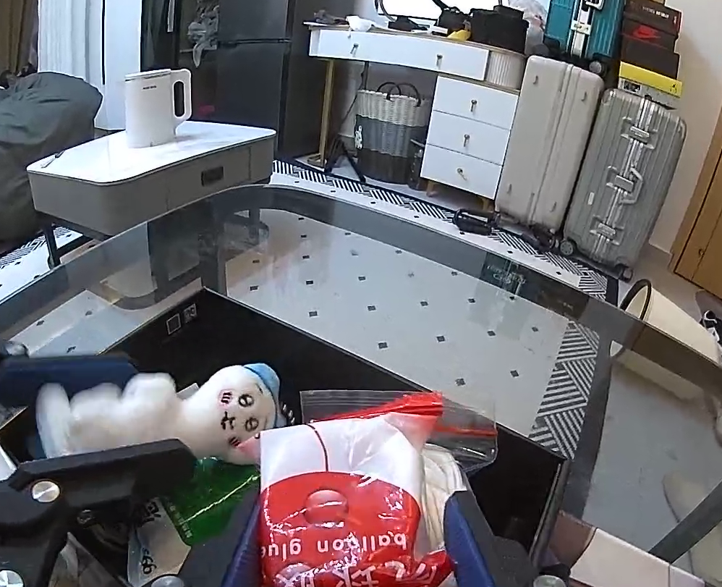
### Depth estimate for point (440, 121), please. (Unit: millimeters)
Around 1784 millimeters.

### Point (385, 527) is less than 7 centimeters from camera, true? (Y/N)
N

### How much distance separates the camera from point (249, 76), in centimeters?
It's 207 centimeters away.

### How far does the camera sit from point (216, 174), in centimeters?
It's about 111 centimeters away.

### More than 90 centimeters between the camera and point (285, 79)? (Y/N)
Y

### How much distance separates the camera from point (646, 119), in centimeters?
Looks like 129 centimeters.

